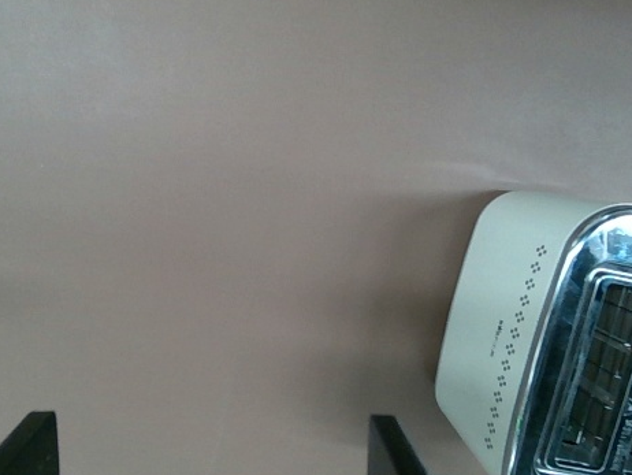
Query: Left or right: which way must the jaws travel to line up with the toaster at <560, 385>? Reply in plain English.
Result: The lateral correction needed for the toaster at <560, 385> is to the right.
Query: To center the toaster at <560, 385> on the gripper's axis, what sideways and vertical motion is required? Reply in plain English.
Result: To center the toaster at <560, 385> on the tool axis, the gripper moves 23.2 centimetres right and 7.2 centimetres down.
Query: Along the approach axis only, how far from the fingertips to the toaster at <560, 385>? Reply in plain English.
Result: The toaster at <560, 385> lies ahead of the gripper tips, along the gripper axis, by 20.0 centimetres.
